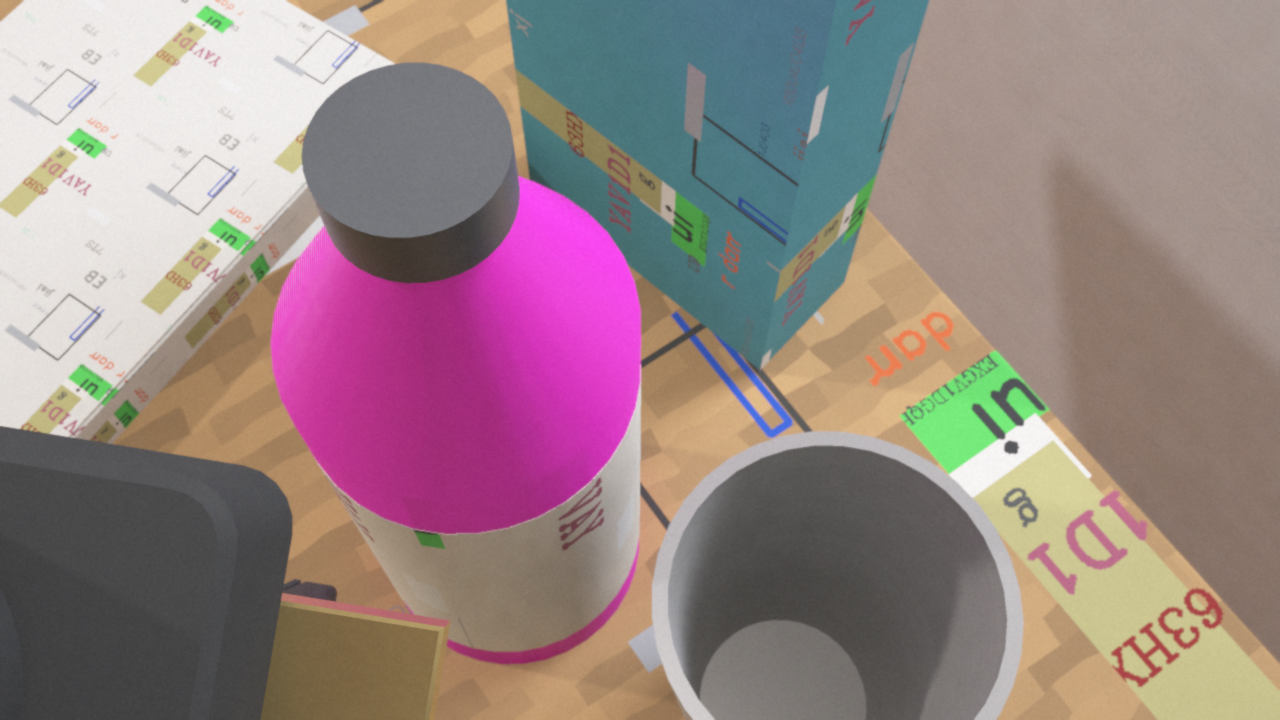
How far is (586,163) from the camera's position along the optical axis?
1.173 ft

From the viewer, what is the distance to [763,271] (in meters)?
0.327

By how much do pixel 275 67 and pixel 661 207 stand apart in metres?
0.139

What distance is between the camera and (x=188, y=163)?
0.383 metres

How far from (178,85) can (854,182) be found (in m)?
0.211

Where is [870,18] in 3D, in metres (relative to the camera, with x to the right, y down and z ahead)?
(0.045, -0.066, 0.252)

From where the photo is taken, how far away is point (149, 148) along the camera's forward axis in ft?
1.265

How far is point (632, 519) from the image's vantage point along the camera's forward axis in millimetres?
302

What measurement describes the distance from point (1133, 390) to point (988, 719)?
2.532 feet

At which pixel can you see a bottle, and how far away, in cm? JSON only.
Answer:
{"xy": [465, 366], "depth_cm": 20.6}

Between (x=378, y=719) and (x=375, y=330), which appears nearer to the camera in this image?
(x=378, y=719)

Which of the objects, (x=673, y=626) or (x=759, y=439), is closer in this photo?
(x=673, y=626)

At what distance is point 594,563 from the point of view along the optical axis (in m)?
0.288

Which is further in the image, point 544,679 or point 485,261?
point 544,679

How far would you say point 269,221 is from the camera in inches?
14.78

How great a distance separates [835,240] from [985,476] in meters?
0.079

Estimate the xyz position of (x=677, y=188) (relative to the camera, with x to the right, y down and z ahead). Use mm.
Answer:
(10, -43, 329)

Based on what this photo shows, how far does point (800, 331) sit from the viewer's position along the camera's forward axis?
0.380 metres
